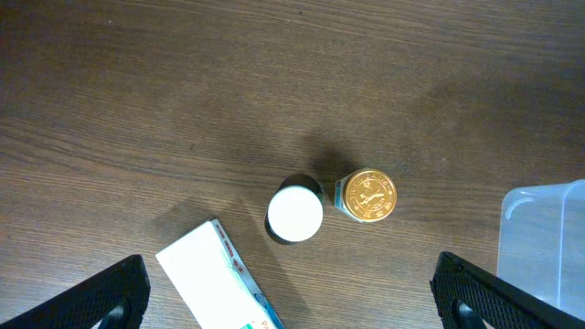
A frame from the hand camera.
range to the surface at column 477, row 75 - 0.287 m
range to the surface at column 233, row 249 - 0.256 m
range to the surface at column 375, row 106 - 0.282 m
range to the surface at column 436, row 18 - 0.294 m
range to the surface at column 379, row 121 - 0.281 m
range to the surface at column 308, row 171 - 0.274 m
